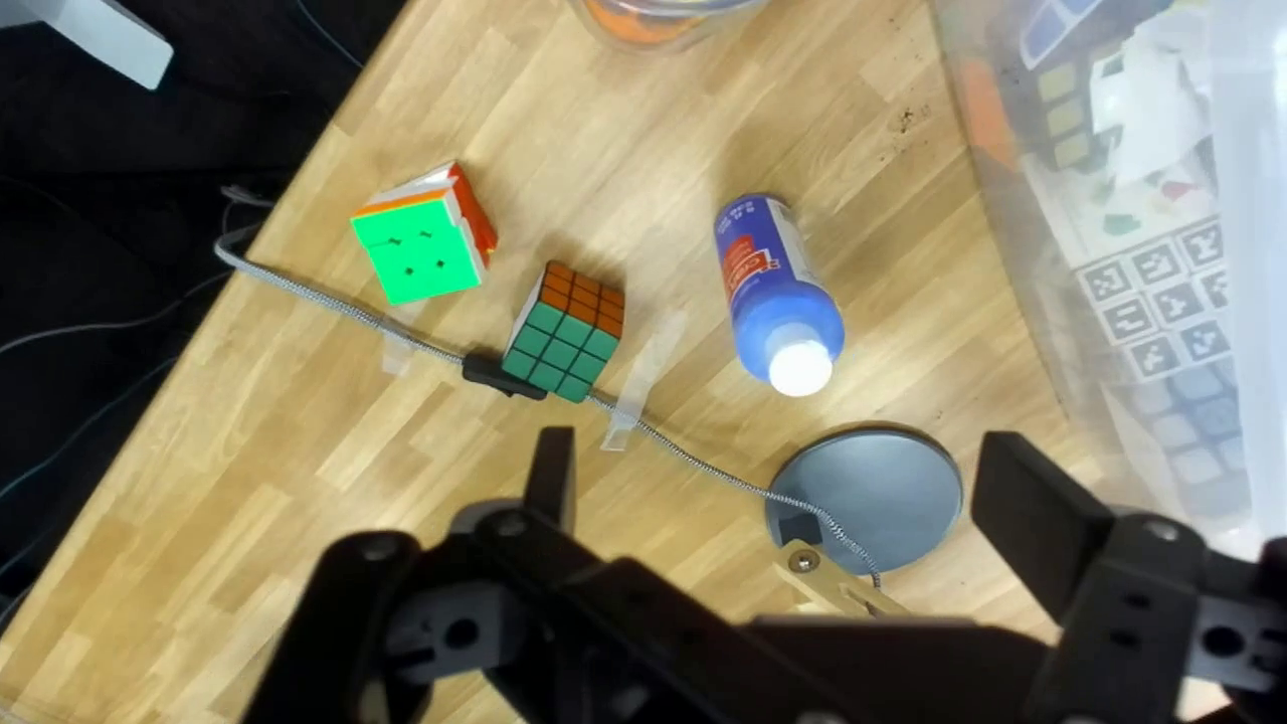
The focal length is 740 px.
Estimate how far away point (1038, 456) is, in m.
0.14
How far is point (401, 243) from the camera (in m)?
0.41
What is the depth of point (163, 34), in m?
1.07
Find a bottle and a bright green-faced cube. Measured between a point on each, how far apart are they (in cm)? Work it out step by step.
Bottle: at (788, 325), depth: about 32.3 cm
Bright green-faced cube: at (426, 259), depth: about 41.0 cm
Offset in the image plane: about 18.8 cm
Depth offset = 41.0 - 32.3 = 8.7 cm
Total distance = sqrt(offset in the image plane^2 + depth offset^2) = sqrt(18.8^2 + 8.7^2) = 20.7 cm
